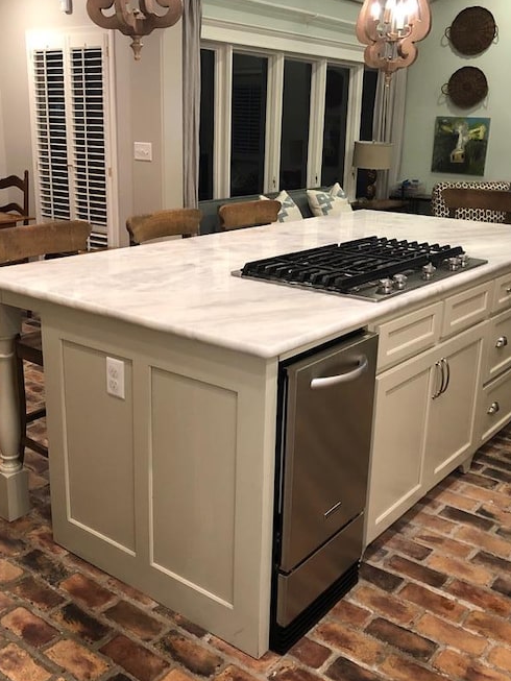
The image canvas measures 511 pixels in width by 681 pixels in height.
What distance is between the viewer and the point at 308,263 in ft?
8.62

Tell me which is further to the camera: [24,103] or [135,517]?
[24,103]

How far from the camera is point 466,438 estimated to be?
3.14 meters

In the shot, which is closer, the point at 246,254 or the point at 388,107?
the point at 246,254

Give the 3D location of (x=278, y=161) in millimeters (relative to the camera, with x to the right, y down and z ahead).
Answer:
(225, -1728, 7022)

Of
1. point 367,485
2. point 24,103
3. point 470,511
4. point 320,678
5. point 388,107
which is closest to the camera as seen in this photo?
point 320,678

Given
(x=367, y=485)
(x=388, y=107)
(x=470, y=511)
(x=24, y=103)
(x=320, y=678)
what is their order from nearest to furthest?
(x=320, y=678)
(x=367, y=485)
(x=470, y=511)
(x=24, y=103)
(x=388, y=107)

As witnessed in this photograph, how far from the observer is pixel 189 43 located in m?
5.21

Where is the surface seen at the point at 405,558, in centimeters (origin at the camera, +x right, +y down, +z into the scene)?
(54, 78, 264)

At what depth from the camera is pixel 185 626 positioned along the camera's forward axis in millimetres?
2238

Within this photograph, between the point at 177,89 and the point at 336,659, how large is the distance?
4271mm

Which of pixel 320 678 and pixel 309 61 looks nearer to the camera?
pixel 320 678

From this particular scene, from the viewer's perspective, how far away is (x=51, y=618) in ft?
7.38

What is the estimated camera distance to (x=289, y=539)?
6.67 feet

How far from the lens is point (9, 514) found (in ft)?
9.08

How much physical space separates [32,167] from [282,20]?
102 inches

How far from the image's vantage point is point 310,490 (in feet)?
6.80

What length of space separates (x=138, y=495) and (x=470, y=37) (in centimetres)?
696

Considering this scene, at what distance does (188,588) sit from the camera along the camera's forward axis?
222 cm

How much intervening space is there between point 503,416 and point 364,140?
5620 mm

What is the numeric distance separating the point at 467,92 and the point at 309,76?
1744 millimetres

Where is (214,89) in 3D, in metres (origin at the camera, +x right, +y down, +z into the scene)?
(-0.35, -2.14, 6.18)

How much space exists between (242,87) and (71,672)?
5.53m
